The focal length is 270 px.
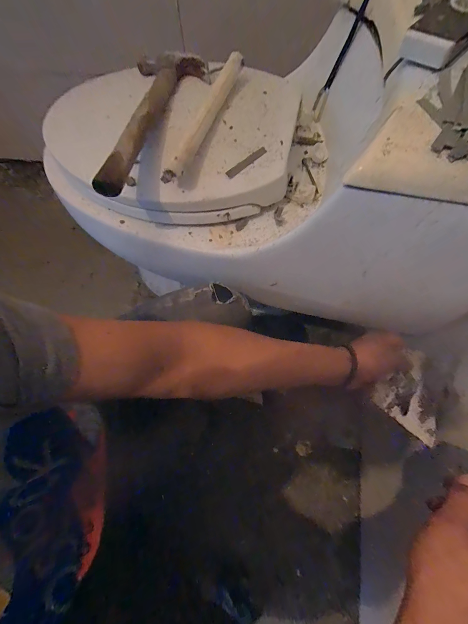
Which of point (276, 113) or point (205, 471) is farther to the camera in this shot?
point (205, 471)

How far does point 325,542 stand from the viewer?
0.597 metres

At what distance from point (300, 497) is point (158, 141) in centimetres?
77.2

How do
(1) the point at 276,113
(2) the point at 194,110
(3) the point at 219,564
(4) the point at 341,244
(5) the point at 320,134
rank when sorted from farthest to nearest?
1. (3) the point at 219,564
2. (5) the point at 320,134
3. (1) the point at 276,113
4. (2) the point at 194,110
5. (4) the point at 341,244

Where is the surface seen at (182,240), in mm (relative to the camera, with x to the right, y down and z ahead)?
(-79, -109, 406)

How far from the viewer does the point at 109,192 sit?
0.316 metres

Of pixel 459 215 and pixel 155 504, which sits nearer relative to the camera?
pixel 459 215

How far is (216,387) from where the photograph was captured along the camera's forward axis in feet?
1.040

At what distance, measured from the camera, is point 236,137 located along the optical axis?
1.284 feet

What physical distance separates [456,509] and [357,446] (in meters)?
0.467

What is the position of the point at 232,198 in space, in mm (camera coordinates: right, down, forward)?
(-2, -158, 374)

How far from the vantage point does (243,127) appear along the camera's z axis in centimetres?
40.0

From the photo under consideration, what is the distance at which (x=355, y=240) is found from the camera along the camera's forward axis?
0.994ft

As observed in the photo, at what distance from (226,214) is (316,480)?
2.104 ft

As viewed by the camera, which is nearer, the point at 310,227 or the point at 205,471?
the point at 310,227

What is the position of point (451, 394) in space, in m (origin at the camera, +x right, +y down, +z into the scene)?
(0.315, 0.120, 0.388)

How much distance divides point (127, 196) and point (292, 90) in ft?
1.076

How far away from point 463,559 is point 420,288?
26.8cm

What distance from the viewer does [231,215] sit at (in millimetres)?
399

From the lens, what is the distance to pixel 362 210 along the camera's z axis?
0.272 metres

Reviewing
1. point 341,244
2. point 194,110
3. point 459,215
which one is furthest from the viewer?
point 194,110

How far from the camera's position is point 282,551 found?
23.22 inches

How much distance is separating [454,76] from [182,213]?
0.330 metres
